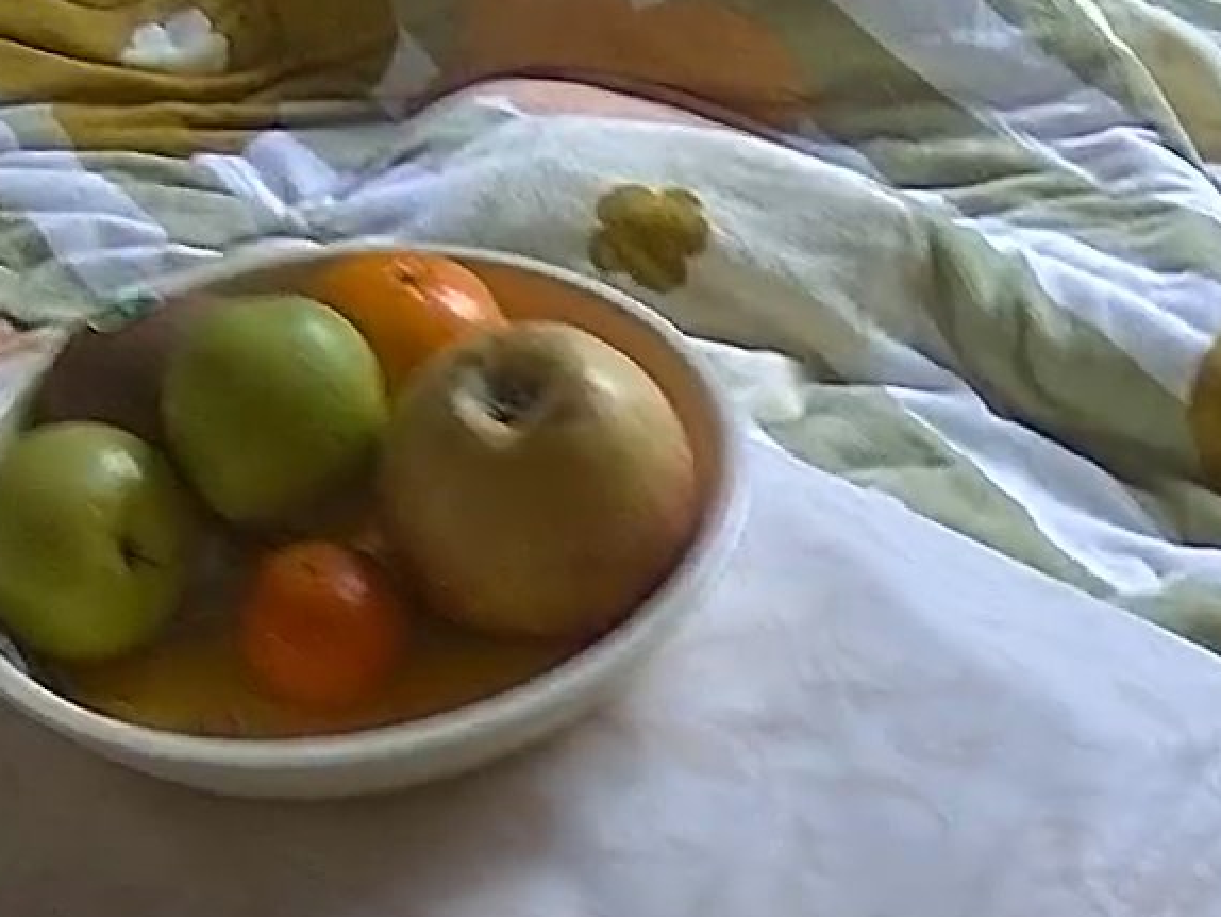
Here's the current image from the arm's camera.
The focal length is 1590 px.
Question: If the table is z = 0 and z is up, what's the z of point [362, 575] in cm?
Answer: 3.3

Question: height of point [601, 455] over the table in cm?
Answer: 5.4

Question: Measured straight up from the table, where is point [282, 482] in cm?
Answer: 4.3

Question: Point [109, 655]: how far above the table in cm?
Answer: 1.9

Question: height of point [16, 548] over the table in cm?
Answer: 4.2

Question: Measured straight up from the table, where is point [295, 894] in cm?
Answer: 0.0

